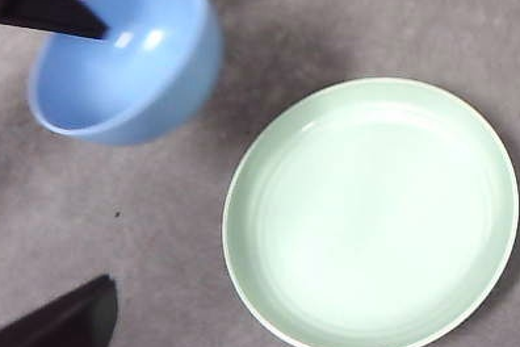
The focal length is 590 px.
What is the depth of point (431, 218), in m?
0.403
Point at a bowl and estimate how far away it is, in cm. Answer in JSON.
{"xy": [133, 54], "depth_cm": 43.4}
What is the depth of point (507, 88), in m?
0.436
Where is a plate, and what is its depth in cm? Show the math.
Pixel: (372, 213)
Edges: (222, 219), (518, 219)
Size in the image = 518 - 222 = 296 px
Actual size ≈ 19.9 cm
Depth = focal length * actual size / size in the image = 590 * 19.9 / 296 = 39.7 cm
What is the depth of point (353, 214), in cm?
41.6
